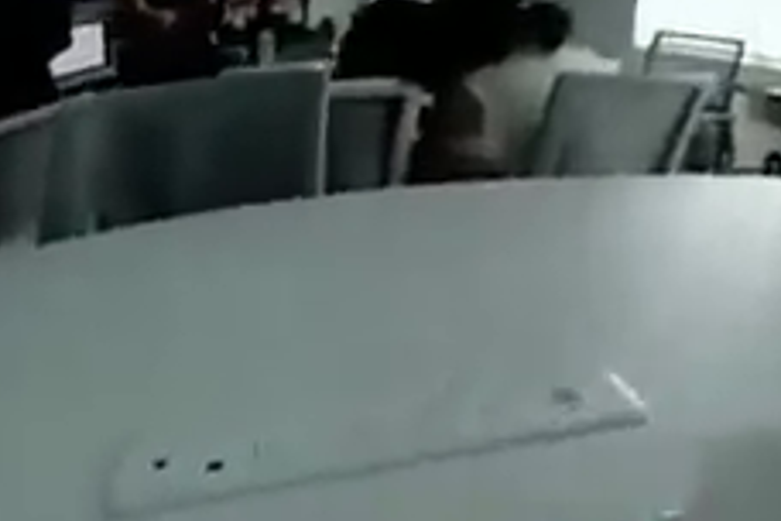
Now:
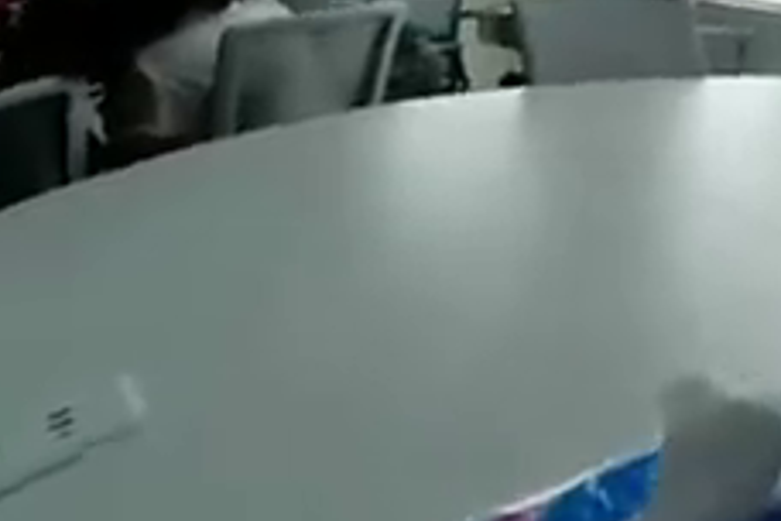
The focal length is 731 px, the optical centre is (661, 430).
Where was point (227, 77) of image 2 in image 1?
[555, 118]
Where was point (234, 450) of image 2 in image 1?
[749, 439]
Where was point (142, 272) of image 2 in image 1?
[575, 279]
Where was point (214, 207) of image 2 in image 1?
[618, 237]
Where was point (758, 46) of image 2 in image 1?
out of view
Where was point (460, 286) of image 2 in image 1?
out of view
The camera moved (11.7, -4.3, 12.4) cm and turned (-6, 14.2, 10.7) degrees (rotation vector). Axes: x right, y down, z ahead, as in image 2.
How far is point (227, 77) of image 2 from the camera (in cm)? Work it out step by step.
In image 1: (555, 118)
Lens distortion: too large to triangulate
Depth by eye ≈ 93.5 cm
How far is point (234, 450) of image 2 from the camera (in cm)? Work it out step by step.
In image 1: (749, 439)
Lens distortion: too large to triangulate
Depth by eye ≈ 25.3 cm
